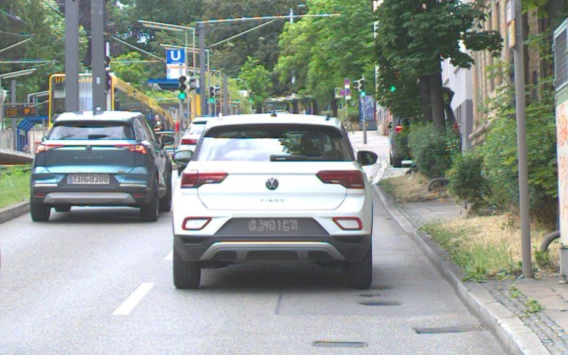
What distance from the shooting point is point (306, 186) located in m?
17.4

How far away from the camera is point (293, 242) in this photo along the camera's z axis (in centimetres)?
1745

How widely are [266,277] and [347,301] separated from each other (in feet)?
2.97

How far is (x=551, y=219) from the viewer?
65.9ft

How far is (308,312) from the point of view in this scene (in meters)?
17.3

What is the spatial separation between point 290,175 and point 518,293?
2.15 meters

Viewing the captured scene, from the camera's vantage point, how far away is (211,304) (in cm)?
1797

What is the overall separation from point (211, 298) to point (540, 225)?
4.49 meters

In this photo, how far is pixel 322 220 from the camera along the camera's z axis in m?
17.4

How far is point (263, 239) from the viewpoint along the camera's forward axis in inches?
683

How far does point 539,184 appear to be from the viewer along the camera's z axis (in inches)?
782

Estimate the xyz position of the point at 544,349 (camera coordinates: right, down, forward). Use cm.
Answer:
(164, 108, 1312)

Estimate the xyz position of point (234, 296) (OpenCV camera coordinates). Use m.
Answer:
(-0.45, 1.07, 18.86)

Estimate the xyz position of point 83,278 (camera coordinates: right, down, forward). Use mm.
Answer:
(-2008, 1000, 20849)

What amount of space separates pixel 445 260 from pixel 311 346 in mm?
7778

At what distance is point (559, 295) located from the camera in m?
16.7
